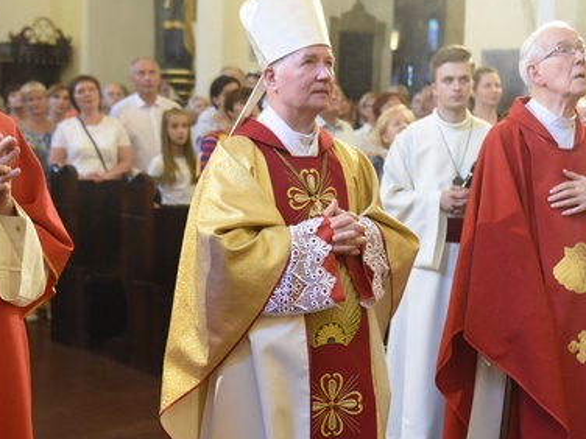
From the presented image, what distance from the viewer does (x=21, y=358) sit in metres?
2.86

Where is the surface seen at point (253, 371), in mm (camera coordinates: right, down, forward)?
(-116, 442, 3235)

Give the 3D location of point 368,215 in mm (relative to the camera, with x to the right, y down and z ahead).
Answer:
(231, -12, 3404)

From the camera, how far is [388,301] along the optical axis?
3.51 m

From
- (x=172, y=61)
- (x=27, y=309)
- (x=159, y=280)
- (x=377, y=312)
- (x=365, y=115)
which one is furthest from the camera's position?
(x=172, y=61)

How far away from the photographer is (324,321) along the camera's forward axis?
3301 mm

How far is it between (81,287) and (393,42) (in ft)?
22.9

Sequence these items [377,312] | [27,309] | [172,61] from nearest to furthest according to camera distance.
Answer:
[27,309], [377,312], [172,61]

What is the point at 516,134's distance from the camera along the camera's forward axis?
3809mm

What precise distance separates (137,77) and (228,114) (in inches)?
104

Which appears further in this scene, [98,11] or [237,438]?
[98,11]

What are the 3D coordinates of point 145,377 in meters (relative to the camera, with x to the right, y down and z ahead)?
(-0.95, 1.02, 7.18)

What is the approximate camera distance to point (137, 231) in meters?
7.60

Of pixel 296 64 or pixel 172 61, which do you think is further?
pixel 172 61

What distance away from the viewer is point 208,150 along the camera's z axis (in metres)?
6.36

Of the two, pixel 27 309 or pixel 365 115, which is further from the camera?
pixel 365 115

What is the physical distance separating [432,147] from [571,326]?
2094 millimetres

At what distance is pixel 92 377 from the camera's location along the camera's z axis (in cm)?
710

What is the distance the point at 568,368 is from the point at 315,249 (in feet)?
3.60

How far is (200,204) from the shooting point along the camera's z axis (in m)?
3.26

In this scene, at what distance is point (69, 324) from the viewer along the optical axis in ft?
26.7

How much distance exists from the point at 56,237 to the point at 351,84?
35.6ft

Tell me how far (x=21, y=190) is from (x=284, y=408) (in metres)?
0.95
